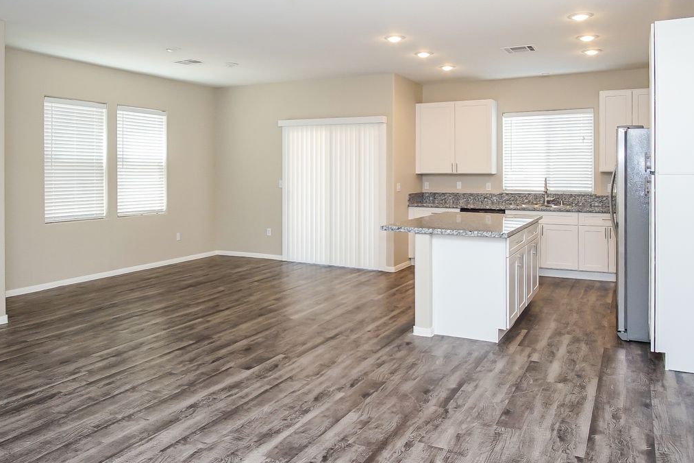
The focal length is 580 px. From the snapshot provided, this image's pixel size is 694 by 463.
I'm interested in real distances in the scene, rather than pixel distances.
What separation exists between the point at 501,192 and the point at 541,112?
1183 millimetres

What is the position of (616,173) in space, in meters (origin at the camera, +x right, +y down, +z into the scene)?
(2.13, -0.46, 4.70)

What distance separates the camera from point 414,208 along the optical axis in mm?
8198

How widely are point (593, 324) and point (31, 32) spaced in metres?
5.66

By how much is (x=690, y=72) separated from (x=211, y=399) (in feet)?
11.6

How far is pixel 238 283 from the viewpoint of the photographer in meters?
6.67

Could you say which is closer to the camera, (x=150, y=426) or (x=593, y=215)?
(x=150, y=426)

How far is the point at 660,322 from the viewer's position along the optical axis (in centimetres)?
394

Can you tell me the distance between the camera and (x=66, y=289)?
6245 millimetres

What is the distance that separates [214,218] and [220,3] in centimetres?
495

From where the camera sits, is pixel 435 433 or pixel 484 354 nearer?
pixel 435 433

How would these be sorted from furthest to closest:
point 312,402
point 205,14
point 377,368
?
point 205,14, point 377,368, point 312,402

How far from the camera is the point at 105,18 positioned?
15.4 ft

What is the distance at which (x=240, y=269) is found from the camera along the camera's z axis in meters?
7.61

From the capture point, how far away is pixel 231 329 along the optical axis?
15.6ft

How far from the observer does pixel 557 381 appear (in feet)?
12.1

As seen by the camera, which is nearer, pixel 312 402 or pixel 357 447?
pixel 357 447

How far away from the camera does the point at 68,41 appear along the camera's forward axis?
215 inches

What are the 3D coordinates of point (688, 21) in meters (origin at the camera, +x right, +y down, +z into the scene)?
(2.11, -1.31, 3.70)

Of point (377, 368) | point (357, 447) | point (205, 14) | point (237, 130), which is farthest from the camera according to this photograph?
point (237, 130)

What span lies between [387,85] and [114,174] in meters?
3.66

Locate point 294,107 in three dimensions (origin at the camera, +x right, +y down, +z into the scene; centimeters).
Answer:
(-75, -177, 818)

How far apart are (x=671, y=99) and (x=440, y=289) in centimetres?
207
